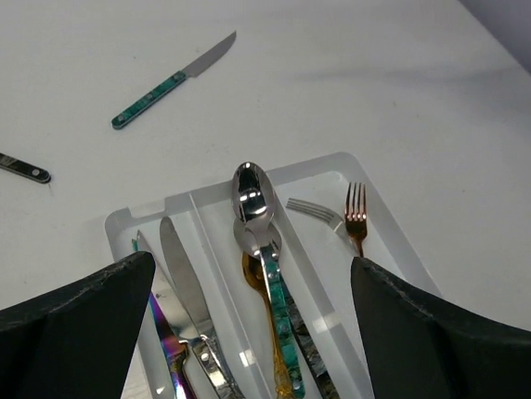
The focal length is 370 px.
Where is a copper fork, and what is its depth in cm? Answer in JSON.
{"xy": [356, 226], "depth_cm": 36.8}
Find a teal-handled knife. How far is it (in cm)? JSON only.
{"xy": [218, 51], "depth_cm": 48.7}
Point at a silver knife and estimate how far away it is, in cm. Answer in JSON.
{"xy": [188, 333], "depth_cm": 30.4}
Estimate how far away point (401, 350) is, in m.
0.095
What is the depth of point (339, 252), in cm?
37.1
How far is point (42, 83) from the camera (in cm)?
41.1
